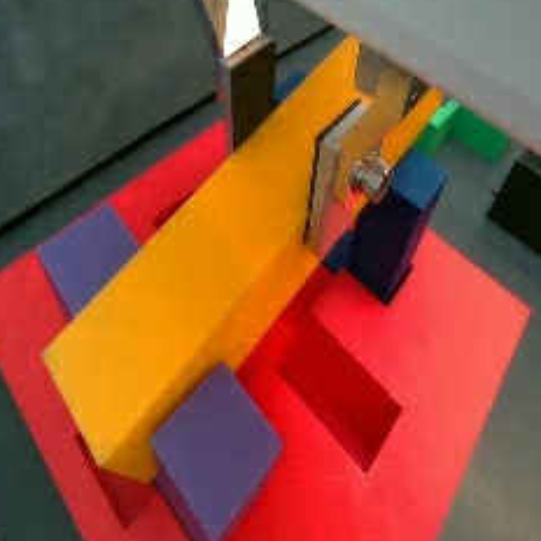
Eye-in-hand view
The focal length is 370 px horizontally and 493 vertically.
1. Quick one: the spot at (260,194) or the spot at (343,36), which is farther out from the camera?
the spot at (343,36)
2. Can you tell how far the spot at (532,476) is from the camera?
0.226 metres
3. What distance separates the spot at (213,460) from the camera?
0.110 metres
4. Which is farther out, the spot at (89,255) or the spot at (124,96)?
the spot at (124,96)
